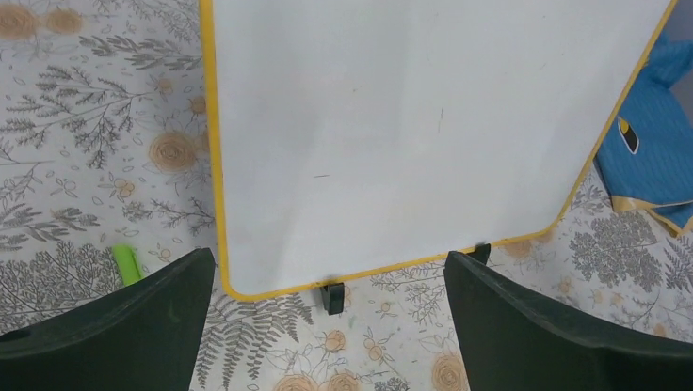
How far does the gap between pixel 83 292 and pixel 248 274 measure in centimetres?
12.9

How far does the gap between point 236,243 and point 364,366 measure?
0.17m

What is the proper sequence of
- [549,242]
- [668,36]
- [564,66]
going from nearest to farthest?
[564,66] < [549,242] < [668,36]

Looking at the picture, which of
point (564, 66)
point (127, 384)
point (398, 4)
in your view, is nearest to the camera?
point (127, 384)

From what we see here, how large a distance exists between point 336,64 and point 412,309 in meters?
0.25

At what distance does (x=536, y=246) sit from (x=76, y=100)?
19.09 inches

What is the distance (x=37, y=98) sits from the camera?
0.34 m

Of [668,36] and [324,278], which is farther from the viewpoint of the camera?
[668,36]

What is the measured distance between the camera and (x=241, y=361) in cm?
31.8

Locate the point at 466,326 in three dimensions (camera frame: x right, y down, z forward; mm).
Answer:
(37, 41, 125)

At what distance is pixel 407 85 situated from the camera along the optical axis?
10.30 inches

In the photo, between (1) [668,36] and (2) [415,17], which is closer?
(2) [415,17]

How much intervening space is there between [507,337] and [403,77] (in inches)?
7.62

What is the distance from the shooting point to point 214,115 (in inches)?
8.74

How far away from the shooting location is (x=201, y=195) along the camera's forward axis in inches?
14.00

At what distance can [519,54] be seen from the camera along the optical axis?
0.28 meters

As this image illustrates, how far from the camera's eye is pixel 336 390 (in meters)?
0.33

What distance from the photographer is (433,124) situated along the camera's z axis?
28.8cm

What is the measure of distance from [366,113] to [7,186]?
286 mm

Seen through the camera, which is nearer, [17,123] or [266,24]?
[266,24]

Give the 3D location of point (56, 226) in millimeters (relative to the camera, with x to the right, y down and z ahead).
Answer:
(-228, 25, 308)

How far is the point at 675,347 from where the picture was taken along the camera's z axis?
0.07 meters

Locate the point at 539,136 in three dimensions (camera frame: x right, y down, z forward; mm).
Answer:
(161, -49, 343)
